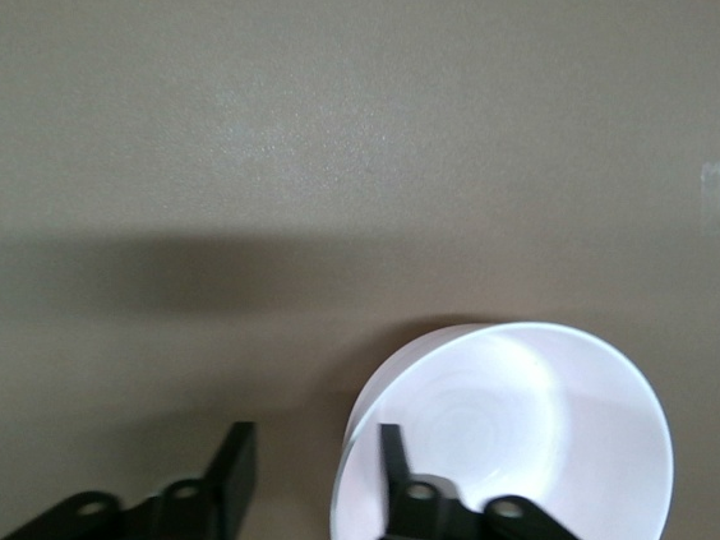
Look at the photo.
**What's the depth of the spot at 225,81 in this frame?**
Close to 166 mm.

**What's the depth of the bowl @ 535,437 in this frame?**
Close to 204 mm.

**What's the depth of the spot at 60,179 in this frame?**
Close to 161 mm.

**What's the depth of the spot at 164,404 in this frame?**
Close to 180 mm.

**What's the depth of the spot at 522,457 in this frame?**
Close to 205 mm.

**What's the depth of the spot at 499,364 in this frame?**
Close to 197 mm.

